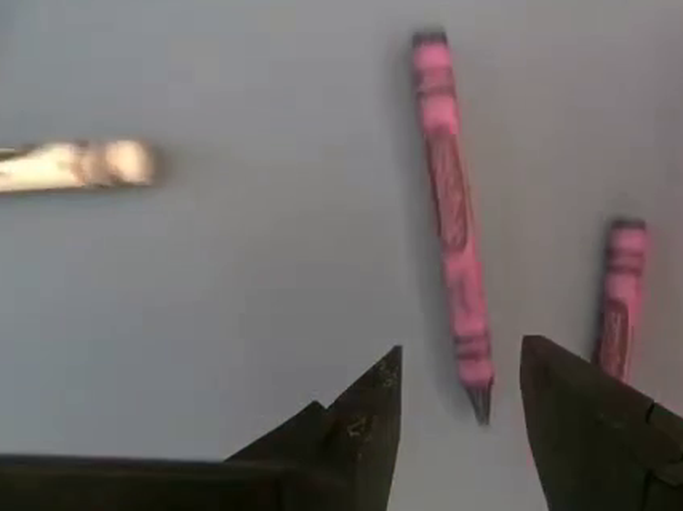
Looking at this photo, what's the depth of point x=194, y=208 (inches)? approximately 4.6 inches
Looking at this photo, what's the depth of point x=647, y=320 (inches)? approximately 5.3 inches
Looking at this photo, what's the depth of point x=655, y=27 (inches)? approximately 5.1 inches
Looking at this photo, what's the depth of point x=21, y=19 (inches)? approximately 4.4 inches
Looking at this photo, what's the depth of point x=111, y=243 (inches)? approximately 4.5 inches
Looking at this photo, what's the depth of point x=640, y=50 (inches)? approximately 5.1 inches
